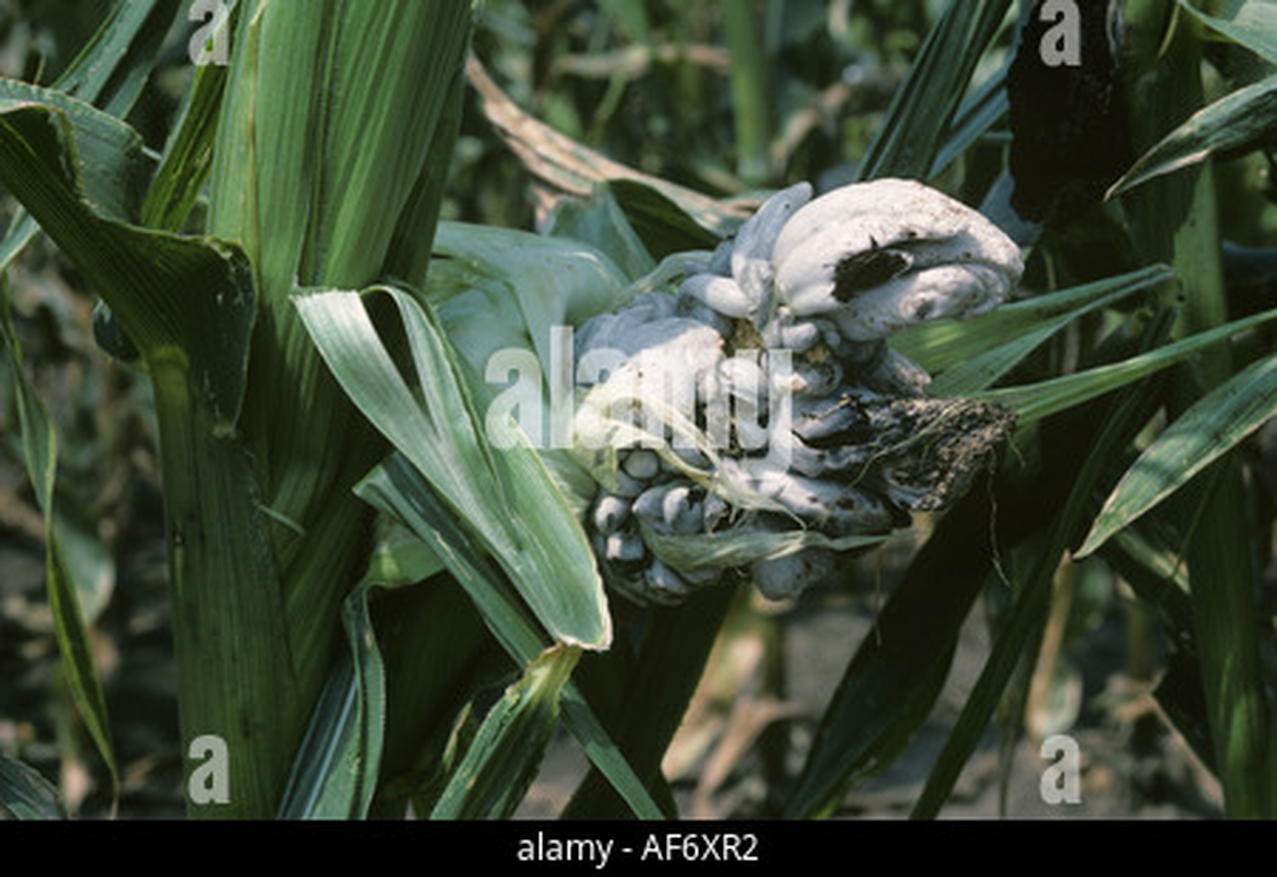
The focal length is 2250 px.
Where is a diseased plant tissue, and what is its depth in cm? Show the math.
Position in the image: (787, 395)
Endpoints: (605, 560), (986, 219)
Apparent span = √((986 − 605)² + (560 − 219)²) = 511 px
Physical span ≈ 14.7 cm
Depth = focal length × physical span / apparent span = 2250 × 14.7 / 511 = 64.7 cm
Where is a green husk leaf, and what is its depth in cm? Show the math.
Position in the image: (466, 461)
Endpoints: (330, 293), (608, 640)
Apparent span = √((608 − 330)² + (640 − 293)²) = 445 px
Physical span ≈ 12.8 cm
Depth = focal length × physical span / apparent span = 2250 × 12.8 / 445 = 64.7 cm
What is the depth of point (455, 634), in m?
0.724
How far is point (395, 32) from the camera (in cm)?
67.0
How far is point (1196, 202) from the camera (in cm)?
79.4
